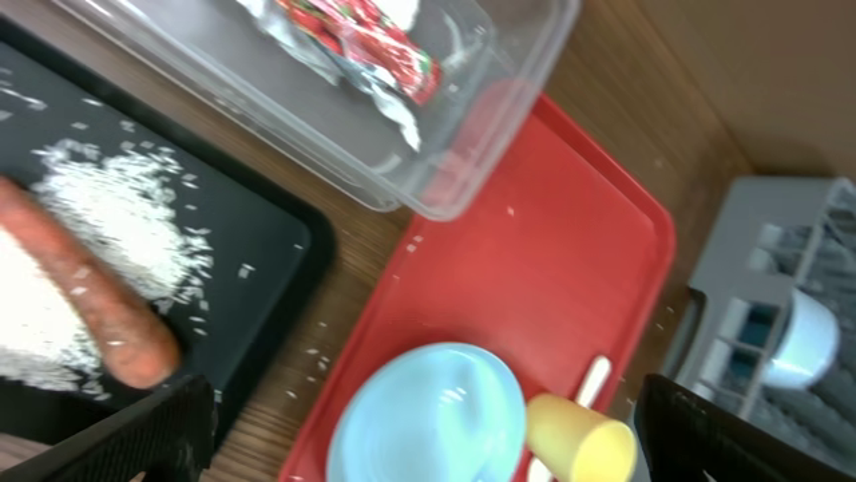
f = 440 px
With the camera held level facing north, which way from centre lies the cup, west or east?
east
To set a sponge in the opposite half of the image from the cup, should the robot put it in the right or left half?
left
